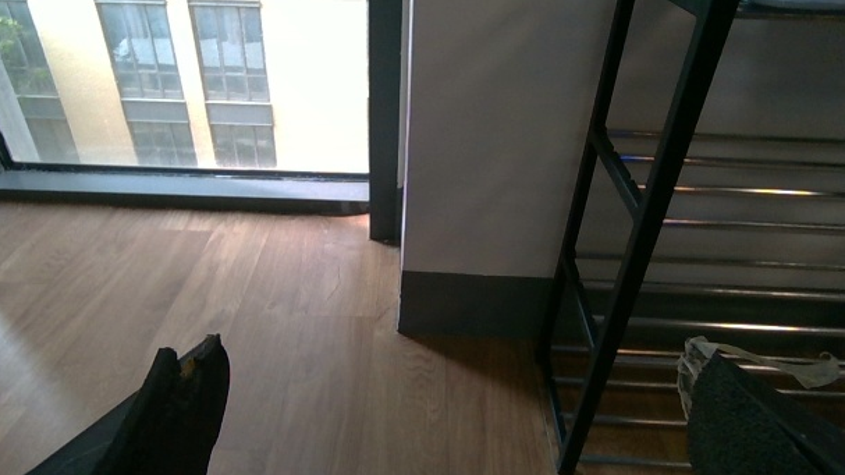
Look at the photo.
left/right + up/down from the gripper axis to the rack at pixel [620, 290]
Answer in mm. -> right 187; down 213
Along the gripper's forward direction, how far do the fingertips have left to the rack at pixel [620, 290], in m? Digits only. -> 0.320
